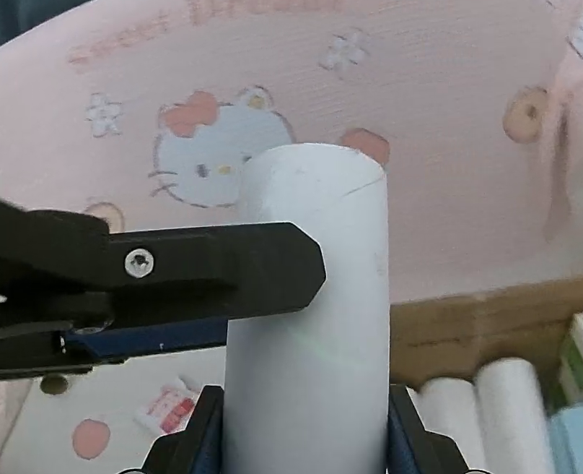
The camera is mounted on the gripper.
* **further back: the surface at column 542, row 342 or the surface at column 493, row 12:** surface at column 493, row 12
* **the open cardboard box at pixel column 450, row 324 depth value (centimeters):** 26.5
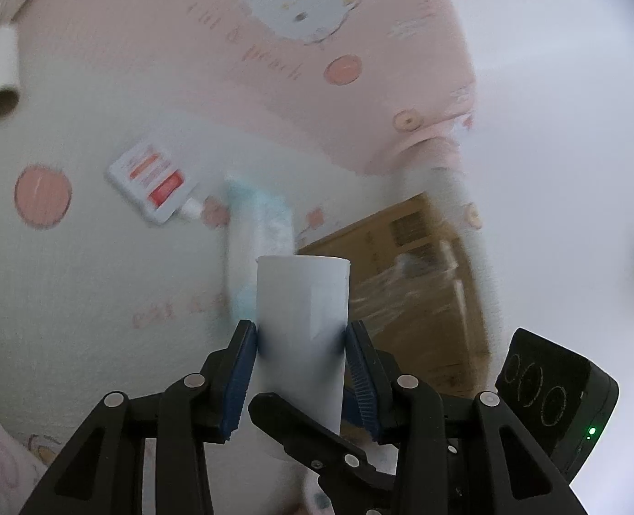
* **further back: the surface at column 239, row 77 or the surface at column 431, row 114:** surface at column 431, row 114
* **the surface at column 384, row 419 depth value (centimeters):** 6.9
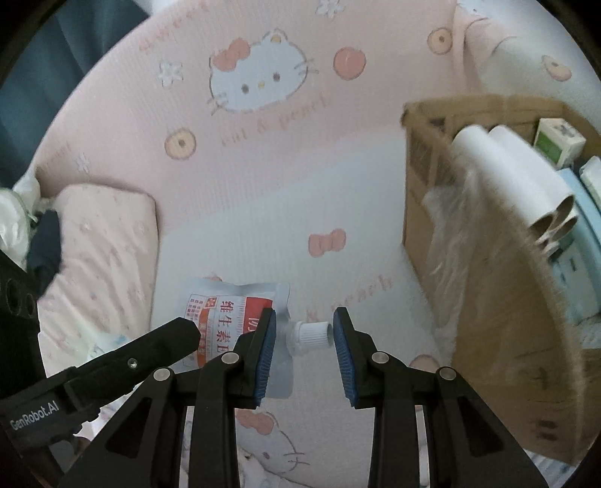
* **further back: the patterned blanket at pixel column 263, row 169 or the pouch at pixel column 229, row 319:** patterned blanket
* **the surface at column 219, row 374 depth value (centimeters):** 6.1
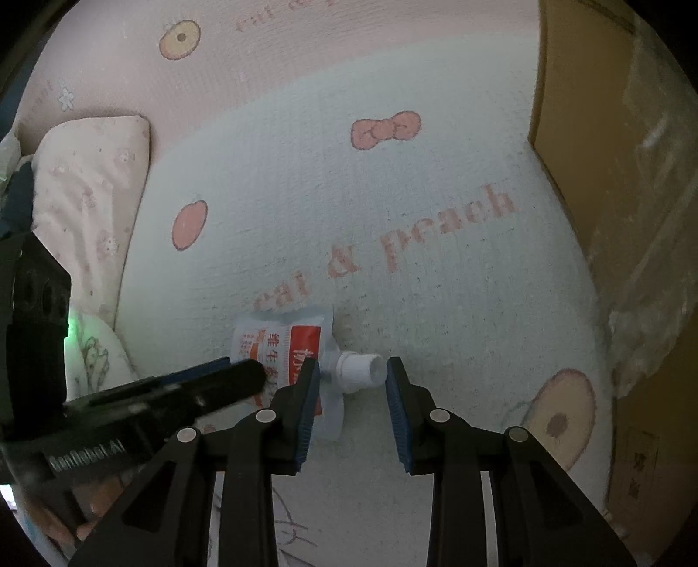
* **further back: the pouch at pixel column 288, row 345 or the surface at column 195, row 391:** pouch at pixel column 288, row 345
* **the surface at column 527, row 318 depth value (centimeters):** 9.9
